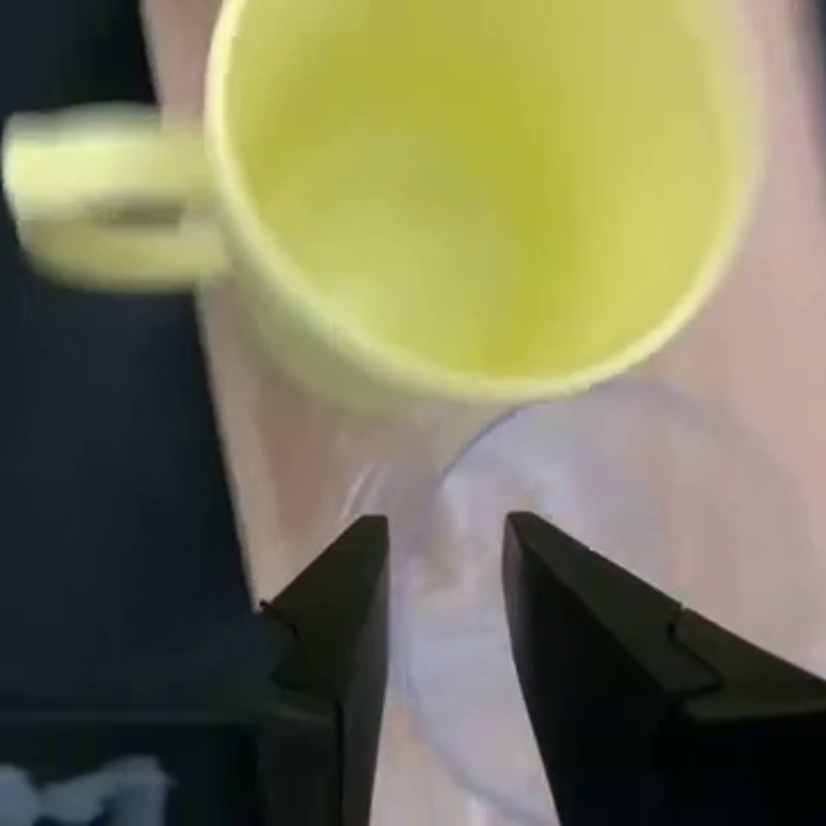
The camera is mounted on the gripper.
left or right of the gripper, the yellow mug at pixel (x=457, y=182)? right
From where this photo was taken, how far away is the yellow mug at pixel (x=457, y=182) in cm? around 18.8 centimeters
